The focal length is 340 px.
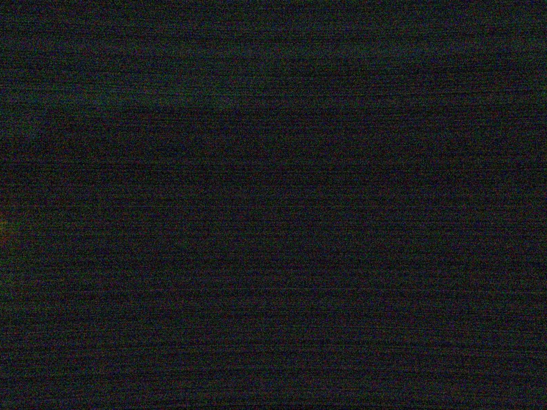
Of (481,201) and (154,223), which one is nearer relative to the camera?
(481,201)

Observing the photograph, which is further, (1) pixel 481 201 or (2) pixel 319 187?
(2) pixel 319 187

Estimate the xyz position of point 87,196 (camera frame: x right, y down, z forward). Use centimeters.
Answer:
(-1837, -74, 3397)

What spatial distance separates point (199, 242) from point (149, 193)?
43.7ft

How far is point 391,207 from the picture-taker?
1742cm

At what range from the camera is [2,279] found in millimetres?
8059

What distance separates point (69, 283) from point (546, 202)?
56.2ft

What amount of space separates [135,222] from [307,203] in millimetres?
12101

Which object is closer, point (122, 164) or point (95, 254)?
point (95, 254)

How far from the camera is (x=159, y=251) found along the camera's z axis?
13.8m

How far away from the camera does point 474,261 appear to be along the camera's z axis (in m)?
10.3

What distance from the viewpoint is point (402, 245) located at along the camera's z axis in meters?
12.3

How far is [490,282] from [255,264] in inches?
240

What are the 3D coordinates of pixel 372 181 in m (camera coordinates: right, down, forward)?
(5.13, -1.16, 17.25)

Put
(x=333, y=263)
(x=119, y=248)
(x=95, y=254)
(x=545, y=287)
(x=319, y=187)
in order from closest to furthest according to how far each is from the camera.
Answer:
(x=545, y=287), (x=333, y=263), (x=95, y=254), (x=119, y=248), (x=319, y=187)

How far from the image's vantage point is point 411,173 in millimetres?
17913

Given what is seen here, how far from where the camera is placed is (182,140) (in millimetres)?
33743

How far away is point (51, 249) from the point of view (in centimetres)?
1489

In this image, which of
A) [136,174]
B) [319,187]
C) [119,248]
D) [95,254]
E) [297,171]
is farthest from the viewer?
[136,174]

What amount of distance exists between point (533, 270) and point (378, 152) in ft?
42.1

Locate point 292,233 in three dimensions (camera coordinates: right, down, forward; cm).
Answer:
(88, 123, 1502)

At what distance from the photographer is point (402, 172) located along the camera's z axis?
17.9 metres

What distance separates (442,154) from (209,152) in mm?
20277
